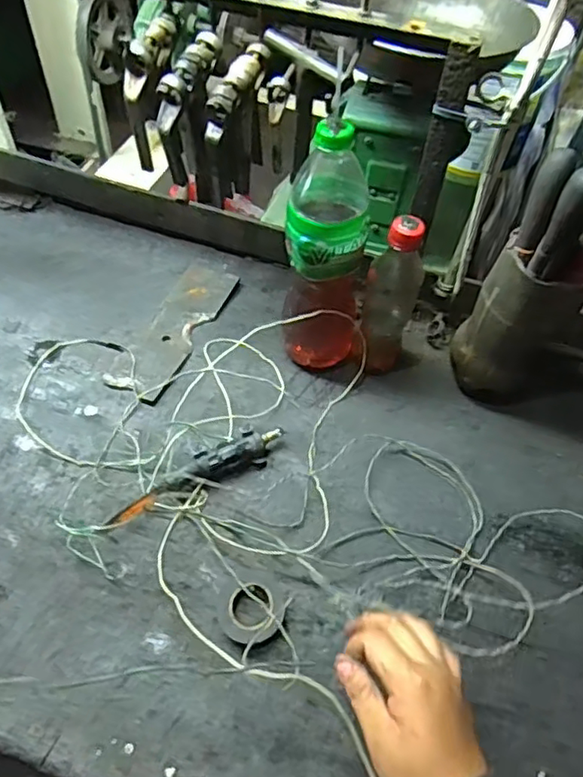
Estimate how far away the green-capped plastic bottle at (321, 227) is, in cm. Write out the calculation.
Edge pixels: (332, 113), (324, 369)
Physical size ≈ 25.2 cm
Size in the image = √((332 - 324)² + (369 - 113)²) = 256 px
Focal length ≈ 590 px
Distance from the camera = focal length · physical size / size in the image = 590 · 25.2 / 256 = 58.1 cm
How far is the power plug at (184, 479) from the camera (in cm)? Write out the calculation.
Edge pixels: (105, 523), (268, 457)
Physical size ≈ 17.1 cm
Size in the image = √((268 - 105)² + (523 - 457)²) = 176 px
Distance from the camera = focal length · physical size / size in the image = 590 · 17.1 / 176 = 57.3 cm
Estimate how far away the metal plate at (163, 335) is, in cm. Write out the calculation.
Edge pixels: (216, 270), (127, 390)
Physical size ≈ 17.8 cm
Size in the image = √((216 - 127)² + (390 - 270)²) = 149 px
Distance from the camera = focal length · physical size / size in the image = 590 · 17.8 / 149 = 70.5 cm
